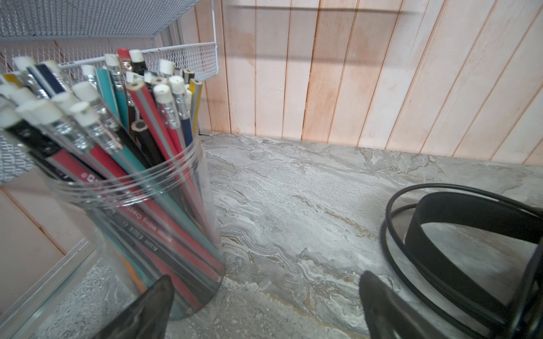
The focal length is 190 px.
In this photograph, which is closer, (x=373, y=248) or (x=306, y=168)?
(x=373, y=248)

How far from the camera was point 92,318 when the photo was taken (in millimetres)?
173

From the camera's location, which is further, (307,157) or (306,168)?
(307,157)

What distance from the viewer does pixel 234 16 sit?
380 mm

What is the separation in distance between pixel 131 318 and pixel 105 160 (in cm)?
6.1

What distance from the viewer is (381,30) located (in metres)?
0.353

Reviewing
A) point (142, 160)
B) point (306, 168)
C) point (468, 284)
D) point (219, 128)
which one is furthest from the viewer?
point (219, 128)

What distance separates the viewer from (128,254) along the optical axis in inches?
4.95

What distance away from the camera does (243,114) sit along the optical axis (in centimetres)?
48.0

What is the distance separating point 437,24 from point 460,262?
37.0 centimetres

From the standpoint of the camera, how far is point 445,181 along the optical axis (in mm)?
336

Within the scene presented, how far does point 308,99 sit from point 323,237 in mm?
306

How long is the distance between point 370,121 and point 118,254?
1.599 feet

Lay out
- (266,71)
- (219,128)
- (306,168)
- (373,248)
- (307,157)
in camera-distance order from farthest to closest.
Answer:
(219,128) > (266,71) > (307,157) > (306,168) > (373,248)

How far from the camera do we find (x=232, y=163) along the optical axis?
1.208 feet

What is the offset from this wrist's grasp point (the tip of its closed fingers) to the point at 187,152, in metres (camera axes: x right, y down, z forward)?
(-0.046, -0.063, 0.020)

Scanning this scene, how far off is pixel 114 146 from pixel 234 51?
0.407 m

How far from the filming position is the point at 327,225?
0.848 ft

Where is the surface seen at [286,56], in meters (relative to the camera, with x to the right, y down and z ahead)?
(0.042, -0.233, 0.400)

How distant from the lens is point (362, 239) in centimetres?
24.1

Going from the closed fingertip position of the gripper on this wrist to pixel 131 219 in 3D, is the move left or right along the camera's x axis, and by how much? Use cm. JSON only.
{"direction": "left", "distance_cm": 7.6}

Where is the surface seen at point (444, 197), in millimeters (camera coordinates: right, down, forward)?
(216, 25, 230)

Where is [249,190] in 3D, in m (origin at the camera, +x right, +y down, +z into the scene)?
(-0.028, 0.025, 0.310)

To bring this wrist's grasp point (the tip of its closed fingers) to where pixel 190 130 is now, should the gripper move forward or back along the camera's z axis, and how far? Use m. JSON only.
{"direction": "forward", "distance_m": 0.020}

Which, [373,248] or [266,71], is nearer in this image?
[373,248]

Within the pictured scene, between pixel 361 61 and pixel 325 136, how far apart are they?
159 mm

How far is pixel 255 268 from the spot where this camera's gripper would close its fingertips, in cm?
12.7
